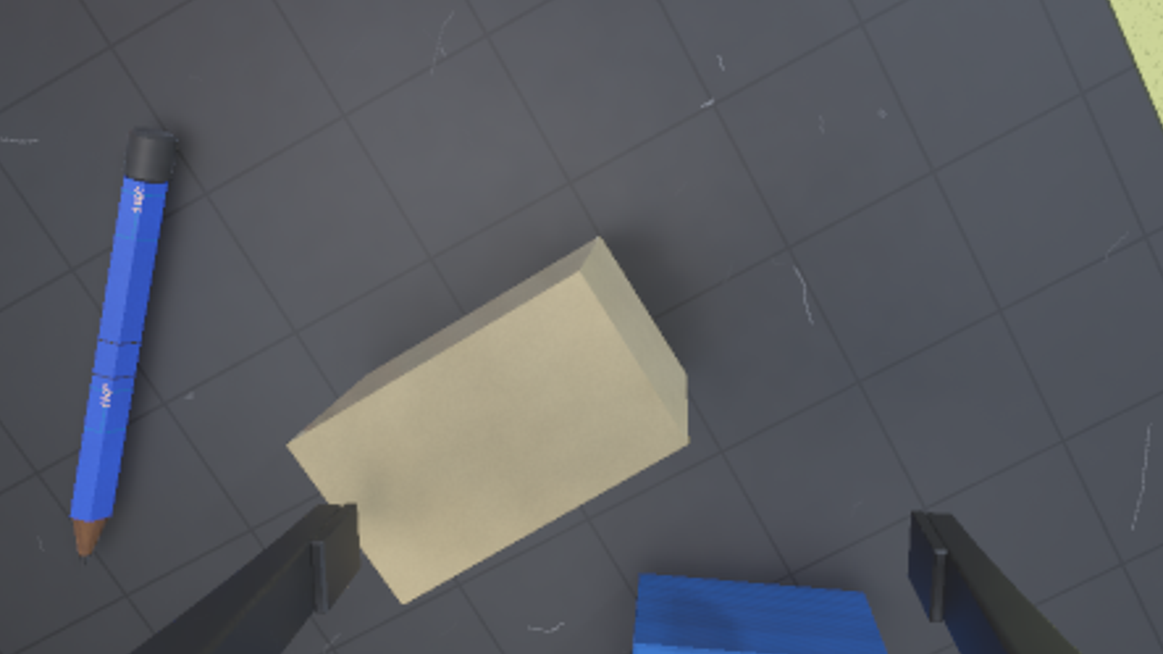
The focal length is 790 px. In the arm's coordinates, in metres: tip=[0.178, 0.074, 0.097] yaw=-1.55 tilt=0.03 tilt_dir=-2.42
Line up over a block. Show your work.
Block: at (500, 421)
Where the gripper would land: (645, 422)
Error right in the picture ≈ -0.028 m
Error up in the picture ≈ 0.018 m
Picture right, in the arm's axes = (cos(yaw), sin(yaw)) = (cos(-1.55), sin(-1.55)) = (0.021, -1.000)
Picture up, in the arm's axes = (-sin(yaw), cos(yaw)) = (1.000, 0.021)
Move = error right · picture right + error up · picture up = -0.028 · (0.021, -1.000) + 0.018 · (1.000, 0.021) = (0.017, 0.028) m
Target = tip + move = (0.178, 0.074) + (0.017, 0.028) = (0.195, 0.102) m
Distance to move = √(0.017² + 0.028²) = 0.033 m
Lined up before the move (within 0.02 m)? 0.033 ≥ 0.02, so no
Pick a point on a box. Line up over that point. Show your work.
Box: at (754, 652)
Where the gripper would land: (645, 422)
Error right in the picture ≈ 0.026 m
Error up in the picture ≈ -0.046 m
Picture right, in the arm's axes = (cos(yaw), sin(yaw)) = (cos(-1.55), sin(-1.55)) = (0.021, -1.000)
Picture up, in the arm's axes = (-sin(yaw), cos(yaw)) = (1.000, 0.021)
Move = error right · picture right + error up · picture up = 0.026 · (0.021, -1.000) + (-0.046) · (1.000, 0.021) = (-0.045, -0.027) m
Target = tip + move = (0.178, 0.074) + (-0.045, -0.027) = (0.133, 0.047) m
Distance to move = √((-0.045)² + (-0.027)²) = 0.052 m
Lined up before the move (within 0.02 m)? 0.052 ≥ 0.02, so no
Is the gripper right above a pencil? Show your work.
Pencil: at (122, 329)
Where the gripper would land: (645, 422)
Error right in the picture ≈ -0.126 m
Error up in the picture ≈ 0.027 m
Picture right, in the arm's axes = (cos(yaw), sin(yaw)) = (cos(-1.55), sin(-1.55)) = (0.021, -1.000)
Picture up, in the arm's axes = (-sin(yaw), cos(yaw)) = (1.000, 0.021)
Move = error right · picture right + error up · picture up = -0.126 · (0.021, -1.000) + 0.027 · (1.000, 0.021) = (0.024, 0.127) m
Target = tip + move = (0.178, 0.074) + (0.024, 0.127) = (0.202, 0.201) m
Distance to move = √(0.024² + 0.127²) = 0.129 m
Lined up (within 0.02 m)? 0.129 ≥ 0.02, so no
